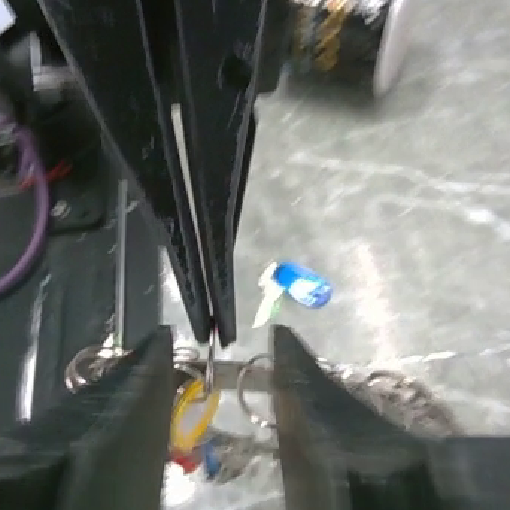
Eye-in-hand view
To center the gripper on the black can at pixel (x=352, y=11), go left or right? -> Right
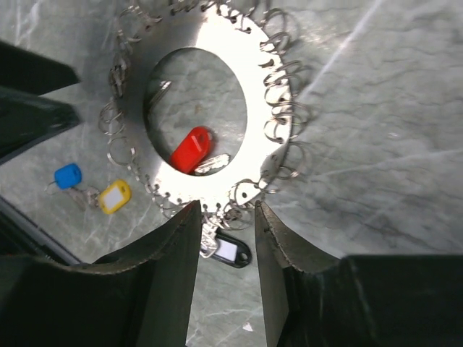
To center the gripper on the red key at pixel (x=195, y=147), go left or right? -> Left
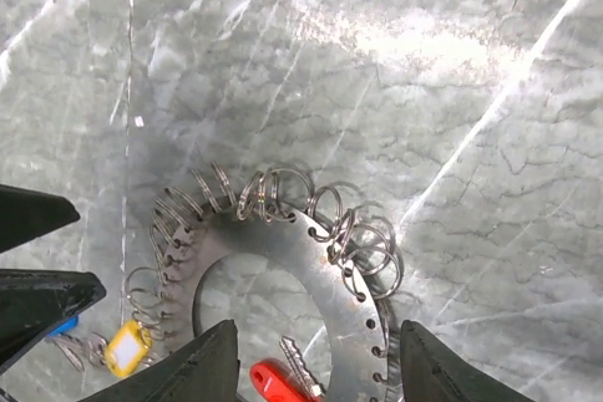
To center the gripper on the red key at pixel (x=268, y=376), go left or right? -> Left
